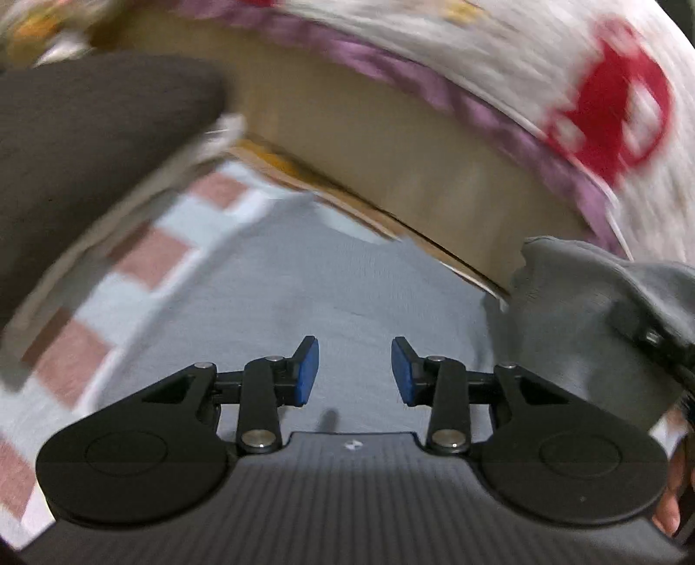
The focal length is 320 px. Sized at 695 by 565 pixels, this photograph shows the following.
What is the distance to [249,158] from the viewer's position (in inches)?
16.75

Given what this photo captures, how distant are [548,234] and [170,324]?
1.610ft

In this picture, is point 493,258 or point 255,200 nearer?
point 255,200

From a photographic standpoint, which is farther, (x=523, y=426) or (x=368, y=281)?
(x=368, y=281)

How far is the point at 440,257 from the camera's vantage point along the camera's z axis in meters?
0.48

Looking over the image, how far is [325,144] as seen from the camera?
44.5cm

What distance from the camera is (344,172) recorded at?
1.521 ft

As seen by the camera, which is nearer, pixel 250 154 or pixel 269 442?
pixel 269 442

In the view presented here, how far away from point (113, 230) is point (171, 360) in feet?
0.51

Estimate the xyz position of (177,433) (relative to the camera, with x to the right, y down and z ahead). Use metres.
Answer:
(-0.037, 0.035, 0.057)

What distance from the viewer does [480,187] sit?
1.374 feet

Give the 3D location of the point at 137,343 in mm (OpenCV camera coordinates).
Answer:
(-167, 56, 211)

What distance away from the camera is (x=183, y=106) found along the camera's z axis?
0.25 m

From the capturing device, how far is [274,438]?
0.203 ft

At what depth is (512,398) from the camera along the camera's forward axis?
7.4 cm

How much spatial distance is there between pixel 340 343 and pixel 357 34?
345mm

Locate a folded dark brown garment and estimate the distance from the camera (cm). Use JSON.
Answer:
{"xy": [87, 144], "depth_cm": 16.8}

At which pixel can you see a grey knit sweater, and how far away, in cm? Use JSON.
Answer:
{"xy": [348, 283], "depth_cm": 33.0}

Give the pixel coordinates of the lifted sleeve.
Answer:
(578, 313)

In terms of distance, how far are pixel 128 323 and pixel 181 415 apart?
208mm
